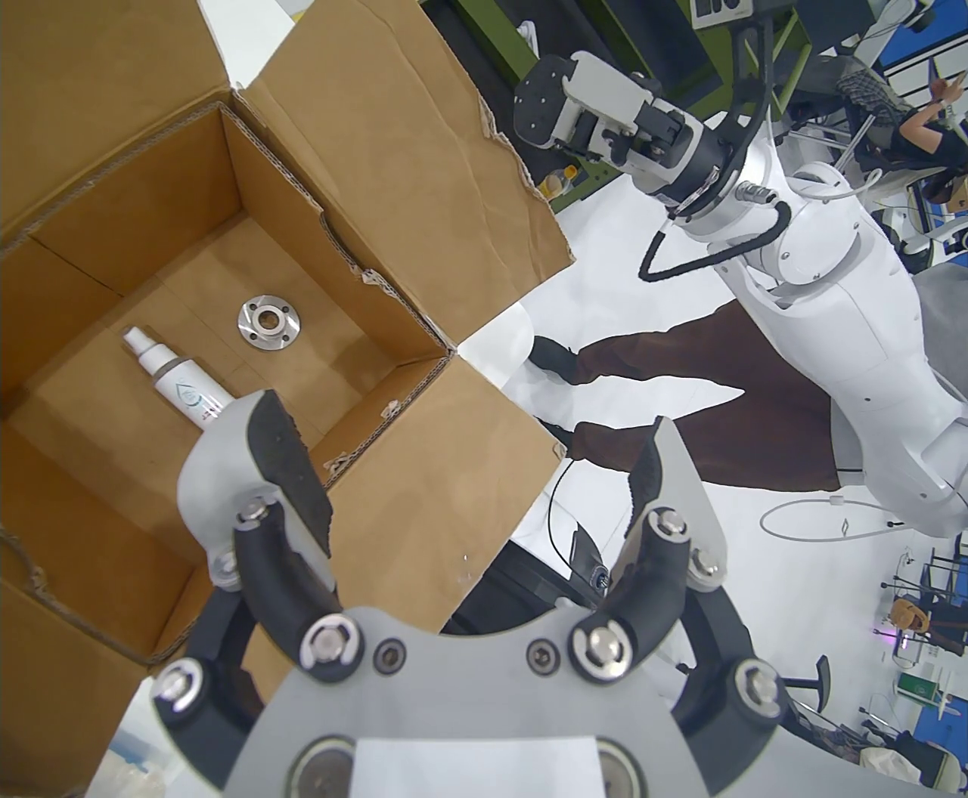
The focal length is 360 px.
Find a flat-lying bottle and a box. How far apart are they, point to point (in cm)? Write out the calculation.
Flat-lying bottle: at (178, 381), depth ≈ 30.5 cm
Box: at (377, 150), depth ≈ 23.9 cm
Gap across the image ≈ 24.5 cm
Depth gap = 30.5 − 23.9 = 6.6 cm
Straight-line distance = √(gap across the image² + depth gap²) = √(24.5² + 6.6²) = 25.4 cm
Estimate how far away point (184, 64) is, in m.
0.195
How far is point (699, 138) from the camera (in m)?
0.232
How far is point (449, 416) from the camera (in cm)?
27.8
